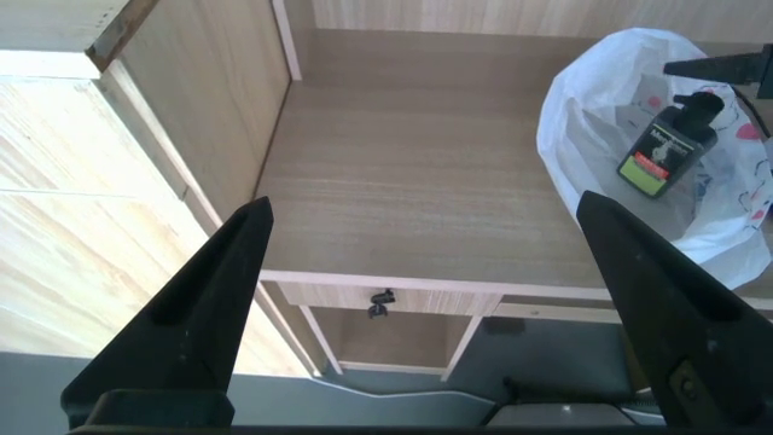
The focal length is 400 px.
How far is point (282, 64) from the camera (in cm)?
56.3
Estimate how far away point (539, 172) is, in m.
0.52
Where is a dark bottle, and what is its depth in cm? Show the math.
Position in the image: (678, 138)
Edges: (653, 121), (695, 161)
Apparent span = sqrt((695 - 653)^2 + (161 - 121)^2) = 58 px
Physical span ≈ 6.1 cm
Depth = focal length * physical span / apparent span = 400 * 6.1 / 58 = 42.1 cm
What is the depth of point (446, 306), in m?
0.54
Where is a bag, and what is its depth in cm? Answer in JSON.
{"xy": [612, 90], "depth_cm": 55.4}
